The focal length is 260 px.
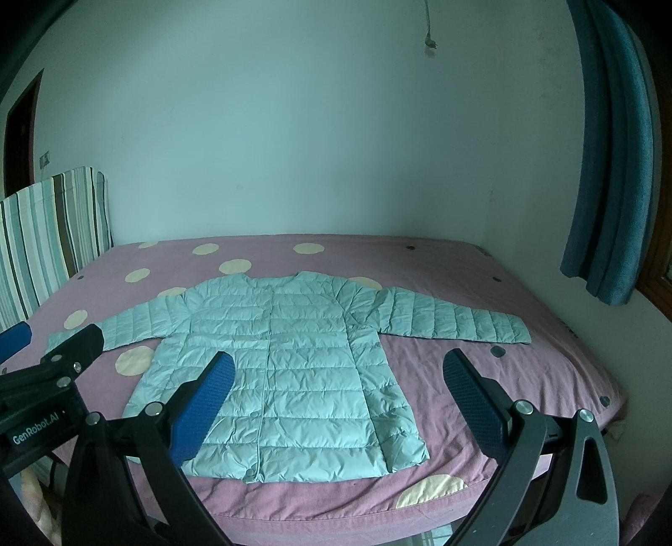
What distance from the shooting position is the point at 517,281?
2.664 feet

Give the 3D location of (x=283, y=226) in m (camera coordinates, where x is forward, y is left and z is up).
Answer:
(1.032, 0.233, 0.235)

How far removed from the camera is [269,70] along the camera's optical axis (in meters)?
0.72

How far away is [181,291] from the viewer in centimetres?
63.2

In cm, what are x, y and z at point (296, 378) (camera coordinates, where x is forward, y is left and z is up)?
(39.8, 7.1, -15.5)

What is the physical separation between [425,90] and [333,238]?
74.9 cm

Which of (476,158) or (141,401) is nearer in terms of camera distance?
(141,401)

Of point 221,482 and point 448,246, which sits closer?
point 221,482

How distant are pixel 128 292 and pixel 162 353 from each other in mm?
387

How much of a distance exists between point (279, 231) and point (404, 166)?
58.0 centimetres

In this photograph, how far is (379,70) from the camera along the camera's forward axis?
29.51 inches

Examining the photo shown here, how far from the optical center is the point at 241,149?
0.86 meters

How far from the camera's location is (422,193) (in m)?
1.01

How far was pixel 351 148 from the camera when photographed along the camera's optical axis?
35.65 inches

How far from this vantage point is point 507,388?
383 mm

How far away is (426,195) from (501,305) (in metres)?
0.57

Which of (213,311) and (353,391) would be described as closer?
(353,391)

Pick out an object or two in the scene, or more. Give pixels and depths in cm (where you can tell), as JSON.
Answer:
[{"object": "blue curtain", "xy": [609, 160]}, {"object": "pink bedspread", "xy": [483, 261], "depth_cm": 95.7}]
